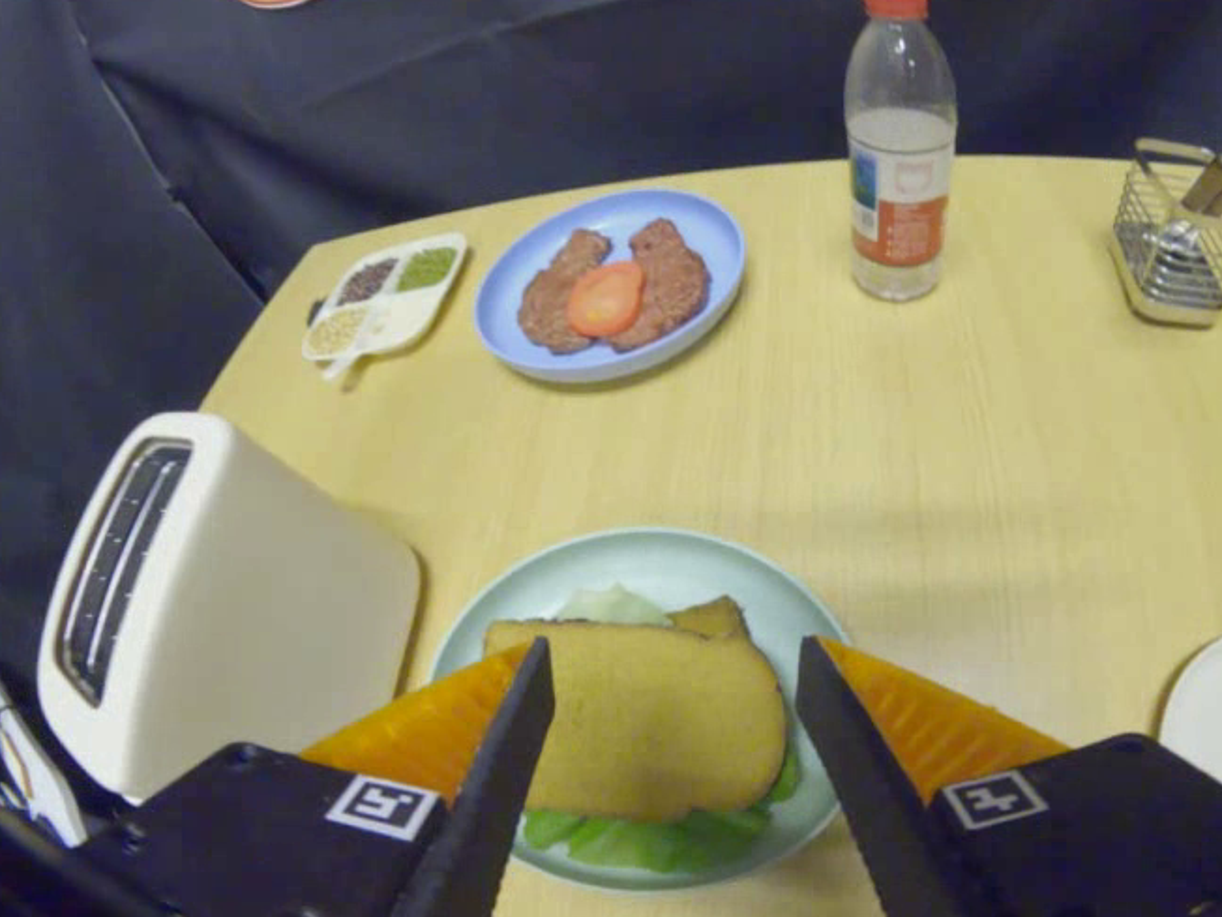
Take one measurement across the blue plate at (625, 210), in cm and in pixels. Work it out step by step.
Physical span: about 21.3 cm
Opposite edges: (478, 332), (743, 243)
Span in pixels = sqrt((743 - 478)^2 + (332 - 243)^2) = 280 px
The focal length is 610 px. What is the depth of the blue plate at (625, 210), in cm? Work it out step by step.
Distance = focal length * physical span / span in pixels = 610 * 21.3 / 280 = 46.4 cm
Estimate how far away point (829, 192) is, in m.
0.50
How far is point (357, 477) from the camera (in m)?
0.40
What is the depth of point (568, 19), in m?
0.52
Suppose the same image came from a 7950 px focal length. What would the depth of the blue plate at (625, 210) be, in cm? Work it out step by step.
Distance = focal length * physical span / span in pixels = 7950 * 21.3 / 280 = 604.8 cm
